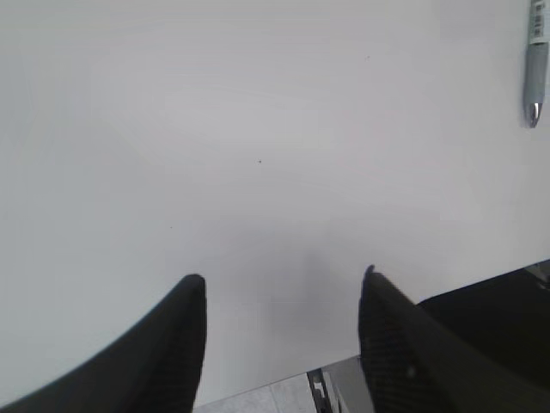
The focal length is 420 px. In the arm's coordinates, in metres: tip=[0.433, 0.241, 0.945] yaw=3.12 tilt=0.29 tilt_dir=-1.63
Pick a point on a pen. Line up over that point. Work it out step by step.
Pen: at (537, 51)
Going straight down, the gripper lands at: (276, 216)
Error right in the image ≈ 0.176 m
Error up in the image ≈ 0.114 m
Image right, in the arm's axes = (cos(yaw), sin(yaw)) = (cos(3.12), sin(3.12)) = (-1.000, 0.022)
Image up, in the arm's axes = (-sin(yaw), cos(yaw)) = (-0.022, -1.000)
Move = error right × image right + error up × image up = 0.176 × (-1.000, 0.022) + 0.114 × (-0.022, -1.000) = (-0.179, -0.110) m
Target = tip + move = (0.433, 0.241) + (-0.179, -0.110) = (0.254, 0.131) m
Distance to move = √((-0.179)² + (-0.110)²) = 0.210 m
Already lined up (within 0.02 m)? 0.210 ≥ 0.02, so no
